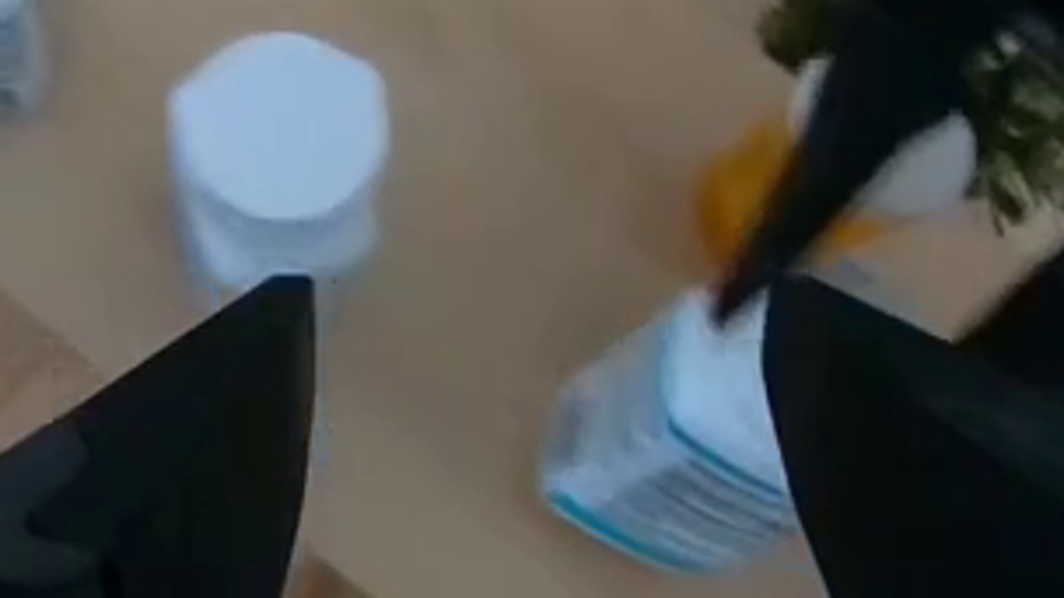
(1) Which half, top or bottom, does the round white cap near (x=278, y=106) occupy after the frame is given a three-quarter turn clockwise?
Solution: Bottom
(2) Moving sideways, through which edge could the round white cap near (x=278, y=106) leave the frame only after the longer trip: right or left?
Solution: Right
